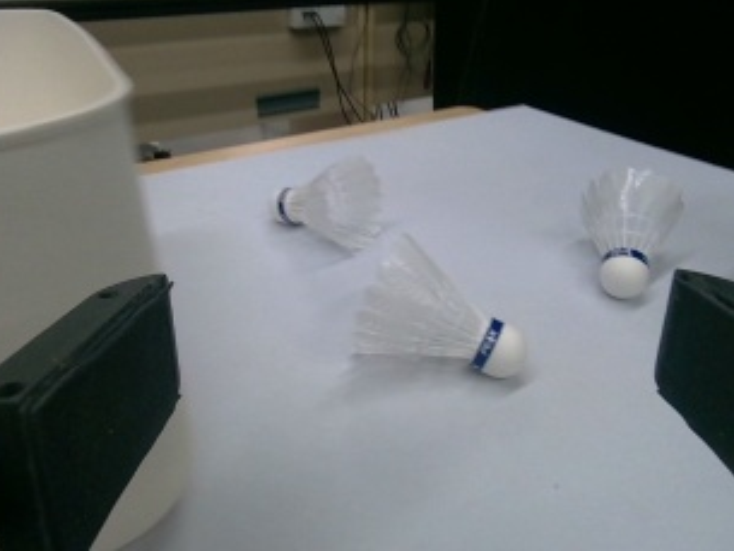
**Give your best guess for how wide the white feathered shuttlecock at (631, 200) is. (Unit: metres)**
It measures about 0.05 m.

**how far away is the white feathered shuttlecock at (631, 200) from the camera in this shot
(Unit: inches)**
I'd say 13 in.

